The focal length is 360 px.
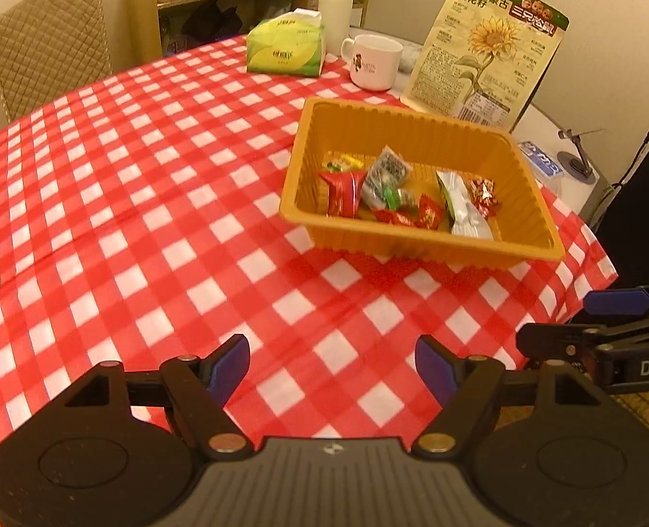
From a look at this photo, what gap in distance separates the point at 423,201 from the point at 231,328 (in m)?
0.238

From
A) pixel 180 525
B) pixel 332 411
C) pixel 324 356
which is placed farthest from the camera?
pixel 324 356

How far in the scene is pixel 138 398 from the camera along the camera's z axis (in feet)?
0.287

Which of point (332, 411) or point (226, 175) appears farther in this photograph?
point (226, 175)

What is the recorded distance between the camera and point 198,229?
1.155 feet

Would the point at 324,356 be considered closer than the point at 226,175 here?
Yes

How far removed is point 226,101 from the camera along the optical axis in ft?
1.678

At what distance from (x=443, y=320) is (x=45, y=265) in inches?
16.48

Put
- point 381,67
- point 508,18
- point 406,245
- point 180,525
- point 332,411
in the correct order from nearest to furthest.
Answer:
point 180,525
point 332,411
point 406,245
point 508,18
point 381,67

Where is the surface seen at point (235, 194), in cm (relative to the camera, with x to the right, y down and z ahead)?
(-10.0, -7.6, 38.5)

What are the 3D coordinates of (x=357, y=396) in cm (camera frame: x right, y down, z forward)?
(2.6, 10.7, 27.1)

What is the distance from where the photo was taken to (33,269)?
295mm

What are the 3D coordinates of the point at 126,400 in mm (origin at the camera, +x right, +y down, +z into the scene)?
(-47, 33, 71)

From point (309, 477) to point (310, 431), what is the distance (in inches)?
8.62

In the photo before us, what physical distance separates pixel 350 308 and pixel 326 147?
0.745 feet

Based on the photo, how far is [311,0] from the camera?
110.5 centimetres

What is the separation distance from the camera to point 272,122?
1.581ft

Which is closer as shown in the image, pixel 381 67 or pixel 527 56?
pixel 527 56

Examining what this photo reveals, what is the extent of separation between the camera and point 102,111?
0.488 m

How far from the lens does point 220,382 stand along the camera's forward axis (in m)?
0.110

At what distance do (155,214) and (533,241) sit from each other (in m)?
0.408

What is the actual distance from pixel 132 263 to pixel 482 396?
336 millimetres

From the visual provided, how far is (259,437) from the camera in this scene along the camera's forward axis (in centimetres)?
24.4
